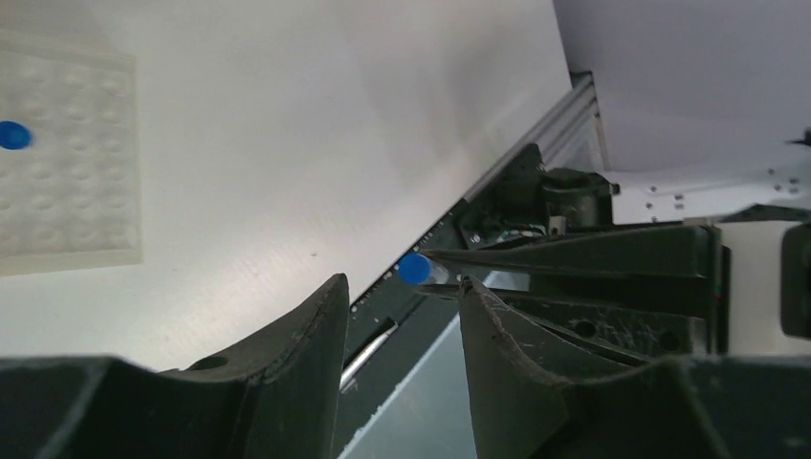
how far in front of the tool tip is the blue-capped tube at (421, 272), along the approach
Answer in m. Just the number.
0.018

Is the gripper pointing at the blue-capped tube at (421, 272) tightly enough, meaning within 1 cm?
no

